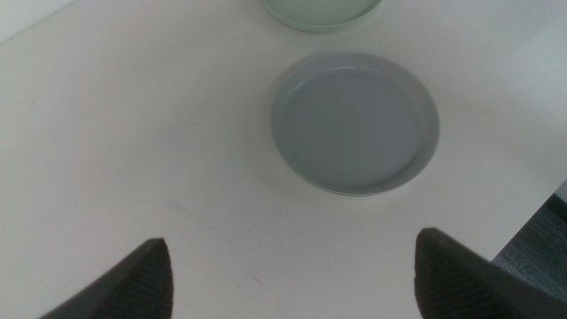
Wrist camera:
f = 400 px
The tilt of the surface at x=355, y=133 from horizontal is 1°.
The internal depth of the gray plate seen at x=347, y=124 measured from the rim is 1 cm.
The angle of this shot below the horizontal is 63°.
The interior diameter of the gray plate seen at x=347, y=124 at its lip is 17 cm.
